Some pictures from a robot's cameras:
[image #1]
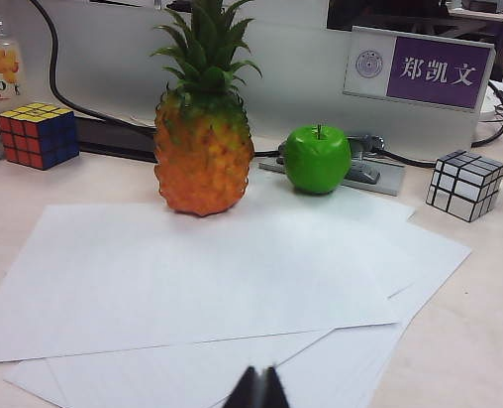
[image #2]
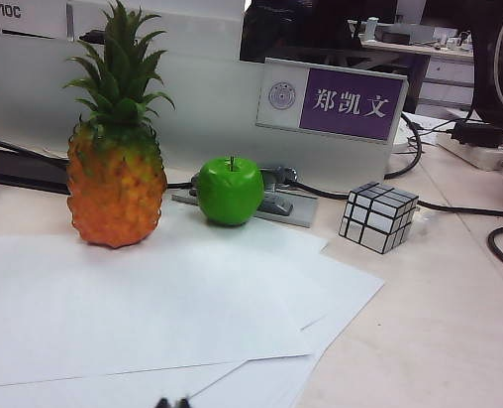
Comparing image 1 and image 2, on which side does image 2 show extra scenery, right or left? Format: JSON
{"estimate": "right"}
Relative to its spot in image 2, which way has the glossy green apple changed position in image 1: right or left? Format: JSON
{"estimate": "right"}
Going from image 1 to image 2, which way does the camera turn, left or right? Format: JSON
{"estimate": "right"}
